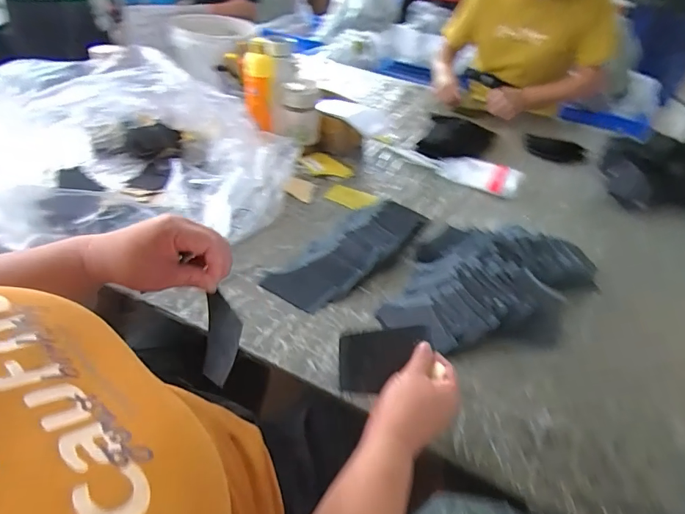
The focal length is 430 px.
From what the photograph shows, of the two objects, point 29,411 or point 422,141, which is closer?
point 29,411

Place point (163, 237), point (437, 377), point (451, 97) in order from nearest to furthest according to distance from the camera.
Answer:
point (163, 237), point (437, 377), point (451, 97)

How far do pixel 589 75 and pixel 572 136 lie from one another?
225mm

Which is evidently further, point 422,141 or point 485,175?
point 422,141

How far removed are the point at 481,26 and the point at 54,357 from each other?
1.453 meters

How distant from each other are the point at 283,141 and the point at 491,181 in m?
0.456

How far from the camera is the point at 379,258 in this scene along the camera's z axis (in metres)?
0.684

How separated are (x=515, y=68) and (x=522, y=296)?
1042 millimetres

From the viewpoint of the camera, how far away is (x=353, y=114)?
40.24 inches

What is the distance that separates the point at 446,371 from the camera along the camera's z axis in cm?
43.4

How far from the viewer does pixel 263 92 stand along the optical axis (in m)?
0.875

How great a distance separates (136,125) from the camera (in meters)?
0.860

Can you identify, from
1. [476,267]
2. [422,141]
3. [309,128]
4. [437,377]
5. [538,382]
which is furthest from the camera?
[422,141]

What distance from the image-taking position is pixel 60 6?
1.119m

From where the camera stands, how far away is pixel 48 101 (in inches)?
30.18

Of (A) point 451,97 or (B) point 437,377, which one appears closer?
(B) point 437,377

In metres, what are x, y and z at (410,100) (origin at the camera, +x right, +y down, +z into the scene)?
(0.209, -0.484, 1.331)

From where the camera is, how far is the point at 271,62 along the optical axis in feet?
2.859

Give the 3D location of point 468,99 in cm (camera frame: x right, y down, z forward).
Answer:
(40.6, -50.7, 138.1)

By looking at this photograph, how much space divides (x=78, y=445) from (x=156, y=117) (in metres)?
0.752

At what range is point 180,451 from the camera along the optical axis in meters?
0.250

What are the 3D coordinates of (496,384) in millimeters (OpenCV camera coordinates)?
(193, 159, 536)

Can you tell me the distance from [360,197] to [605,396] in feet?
1.761
